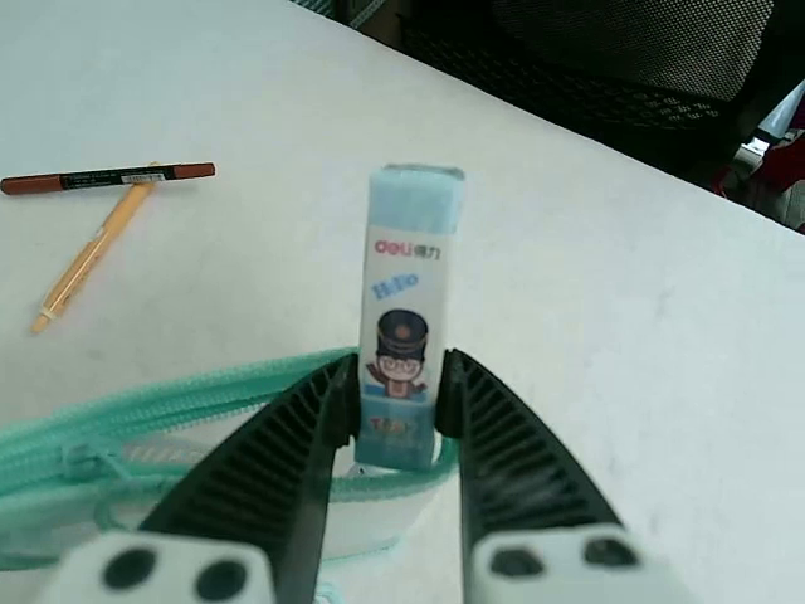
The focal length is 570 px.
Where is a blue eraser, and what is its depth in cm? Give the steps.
Location: (409, 303)
Opposite edges: (361, 314), (444, 320)
Size in pixels = sqrt((444 - 361)^2 + (320 - 314)^2) = 83 px
True size ≈ 2.0 cm
Distance from the camera = focal length * true size / size in pixels = 570 * 2.0 / 83 = 13.7 cm
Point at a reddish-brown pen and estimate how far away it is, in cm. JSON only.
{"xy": [107, 176], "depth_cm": 35.6}
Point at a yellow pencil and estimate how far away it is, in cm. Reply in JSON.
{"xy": [94, 252], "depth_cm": 34.2}
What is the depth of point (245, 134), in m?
0.400
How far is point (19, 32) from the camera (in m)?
0.415
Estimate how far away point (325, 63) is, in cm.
43.7
